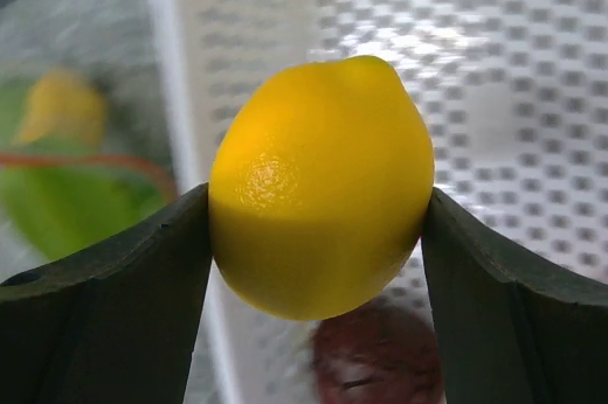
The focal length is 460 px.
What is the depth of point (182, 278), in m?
0.11
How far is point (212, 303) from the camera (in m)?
0.21
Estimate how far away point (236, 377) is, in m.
0.21
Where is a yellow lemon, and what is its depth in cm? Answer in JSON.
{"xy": [323, 168], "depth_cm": 11.1}
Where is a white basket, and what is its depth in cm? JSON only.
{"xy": [537, 25], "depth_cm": 20.6}
